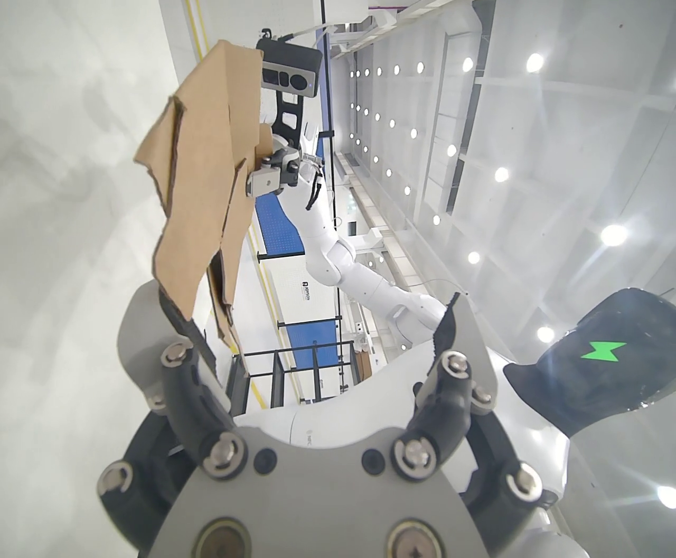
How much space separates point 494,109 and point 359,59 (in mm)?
4097

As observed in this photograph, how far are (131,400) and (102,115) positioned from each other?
347 millimetres

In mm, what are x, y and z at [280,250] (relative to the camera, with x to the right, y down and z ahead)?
(-594, -461, 3505)

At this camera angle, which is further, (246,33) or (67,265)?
(246,33)

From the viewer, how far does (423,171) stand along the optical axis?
17.100ft

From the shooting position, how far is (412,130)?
5.289 m

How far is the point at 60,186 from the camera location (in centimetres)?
22.5

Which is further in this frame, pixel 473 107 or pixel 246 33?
pixel 473 107

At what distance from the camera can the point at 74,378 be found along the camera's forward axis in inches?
8.79

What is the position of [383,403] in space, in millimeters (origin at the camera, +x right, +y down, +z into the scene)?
(106, 213, 444)

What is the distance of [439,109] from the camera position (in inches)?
181.22

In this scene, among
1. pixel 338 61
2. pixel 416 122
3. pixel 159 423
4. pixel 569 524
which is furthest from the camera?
pixel 338 61

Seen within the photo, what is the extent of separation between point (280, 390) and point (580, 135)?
14.092ft

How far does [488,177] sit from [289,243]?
130.95 inches

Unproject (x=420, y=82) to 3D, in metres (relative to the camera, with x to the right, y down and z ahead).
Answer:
(1.952, -4.040, 4.887)

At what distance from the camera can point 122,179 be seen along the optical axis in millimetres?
316

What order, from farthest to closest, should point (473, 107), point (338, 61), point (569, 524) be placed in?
1. point (338, 61)
2. point (473, 107)
3. point (569, 524)

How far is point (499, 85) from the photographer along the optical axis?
3.448 m

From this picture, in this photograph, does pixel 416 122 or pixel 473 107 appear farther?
pixel 416 122

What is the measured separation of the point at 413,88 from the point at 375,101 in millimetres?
1320

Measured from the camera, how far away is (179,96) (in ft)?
0.259

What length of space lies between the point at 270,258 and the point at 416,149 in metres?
4.224

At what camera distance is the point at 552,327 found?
10.804 feet
